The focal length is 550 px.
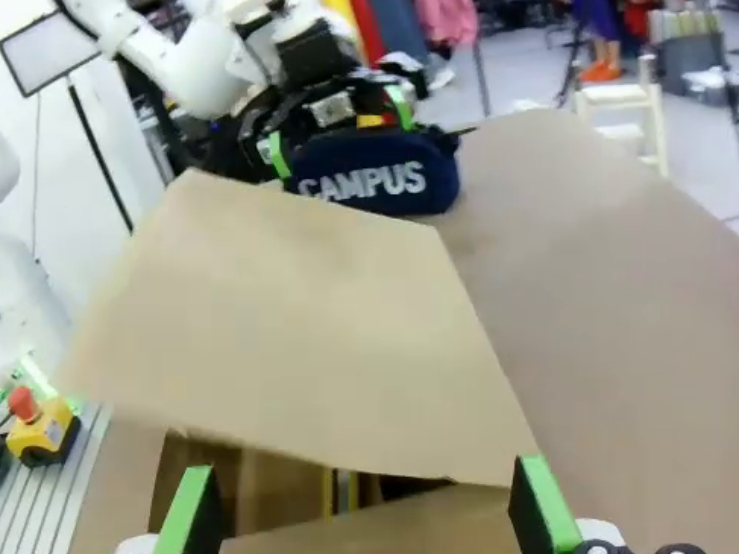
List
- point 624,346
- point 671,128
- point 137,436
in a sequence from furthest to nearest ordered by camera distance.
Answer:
1. point 671,128
2. point 137,436
3. point 624,346

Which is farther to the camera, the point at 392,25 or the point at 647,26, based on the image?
the point at 647,26

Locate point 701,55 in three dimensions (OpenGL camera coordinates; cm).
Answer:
(219.7, 150.2, -299.7)

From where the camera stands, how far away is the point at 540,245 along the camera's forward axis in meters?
0.50

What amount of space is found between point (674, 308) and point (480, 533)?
0.23 metres

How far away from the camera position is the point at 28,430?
0.60m

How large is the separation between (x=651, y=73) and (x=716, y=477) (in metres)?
2.46

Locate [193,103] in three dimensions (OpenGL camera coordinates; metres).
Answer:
(-0.179, 0.180, -0.530)

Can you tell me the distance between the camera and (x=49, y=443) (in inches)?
23.51

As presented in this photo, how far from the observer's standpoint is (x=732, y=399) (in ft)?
0.95

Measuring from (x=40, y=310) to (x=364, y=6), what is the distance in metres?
1.36

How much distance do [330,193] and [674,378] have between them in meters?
0.42

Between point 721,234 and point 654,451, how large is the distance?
0.865ft

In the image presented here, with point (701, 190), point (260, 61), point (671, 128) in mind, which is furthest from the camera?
point (671, 128)

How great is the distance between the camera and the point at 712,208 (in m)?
1.95

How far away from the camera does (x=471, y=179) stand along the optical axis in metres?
0.65

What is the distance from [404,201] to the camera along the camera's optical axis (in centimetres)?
60.5

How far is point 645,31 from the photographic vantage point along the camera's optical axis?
131.96 inches

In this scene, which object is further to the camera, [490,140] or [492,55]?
[492,55]

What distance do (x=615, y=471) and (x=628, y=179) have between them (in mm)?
386

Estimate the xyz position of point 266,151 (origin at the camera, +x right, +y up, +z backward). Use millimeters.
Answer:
(-78, 97, -409)

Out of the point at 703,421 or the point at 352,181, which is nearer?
the point at 703,421

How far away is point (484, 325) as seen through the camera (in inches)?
16.65
